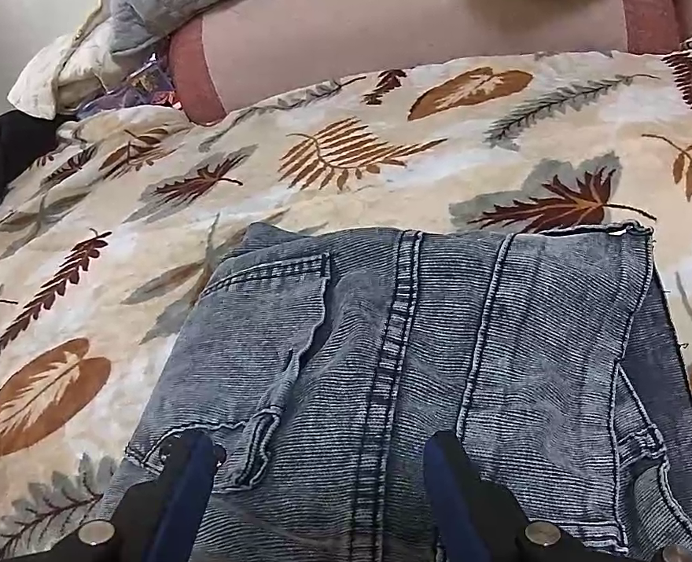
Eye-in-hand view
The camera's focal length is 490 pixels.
The spot at (396,16) lies at roughly 60 cm from the camera.
The spot at (408,197) lies at roughly 38 cm from the camera.
The image puts the spot at (636,530) at a depth of 13 cm.
In this image, the depth of the spot at (8,368) is roughly 35 cm.
The spot at (8,363) has a depth from the camera of 36 cm.
